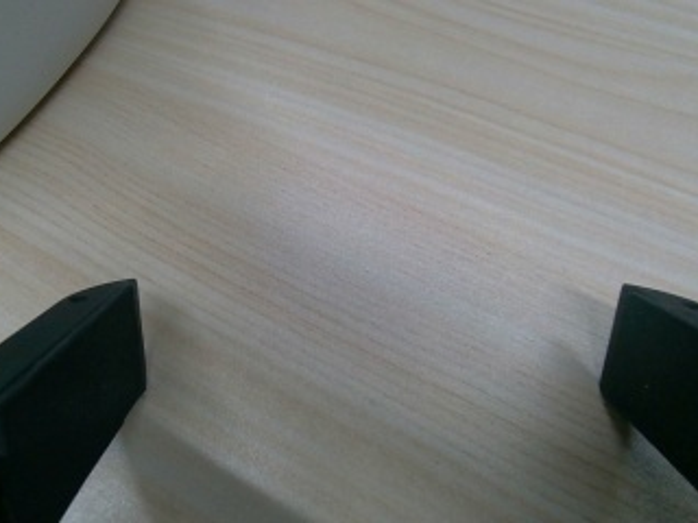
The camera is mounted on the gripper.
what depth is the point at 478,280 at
0.11 metres

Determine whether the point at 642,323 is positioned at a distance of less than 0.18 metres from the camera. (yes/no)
yes

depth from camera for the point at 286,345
0.10 metres

